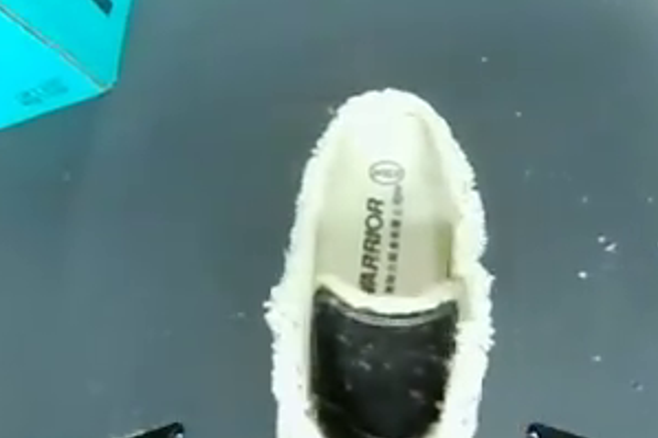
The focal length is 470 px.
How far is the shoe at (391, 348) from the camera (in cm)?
15.9
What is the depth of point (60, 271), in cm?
26.3
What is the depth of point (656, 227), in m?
0.245
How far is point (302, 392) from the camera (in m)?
0.161
